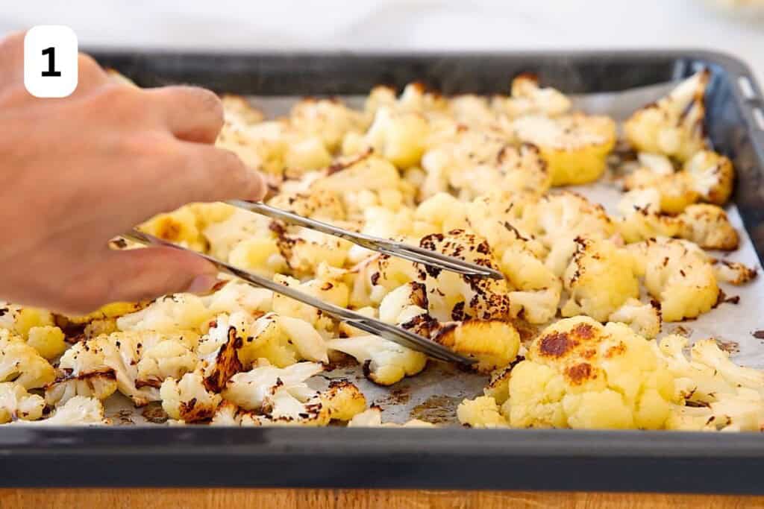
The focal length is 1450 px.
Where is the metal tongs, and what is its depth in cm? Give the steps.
Pixel: (336, 310)
Opposite edges: (124, 233), (503, 276)
Apparent span = √((503 − 124)² + (276 − 233)²) = 381 px
Actual span ≈ 15.3 cm
Depth = focal length × actual span ÷ apparent span = 1450 × 15.3 ÷ 381 = 58.2 cm
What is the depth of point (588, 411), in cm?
54.1
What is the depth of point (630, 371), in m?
0.55
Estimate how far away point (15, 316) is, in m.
0.61
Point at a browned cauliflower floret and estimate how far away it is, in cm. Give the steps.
Pixel: (589, 379)
Opposite edges: (509, 379), (673, 379)
Apparent span = 673 − 509 = 164 px
Actual span ≈ 6.3 cm
Depth = focal length × actual span ÷ apparent span = 1450 × 6.3 ÷ 164 = 55.7 cm
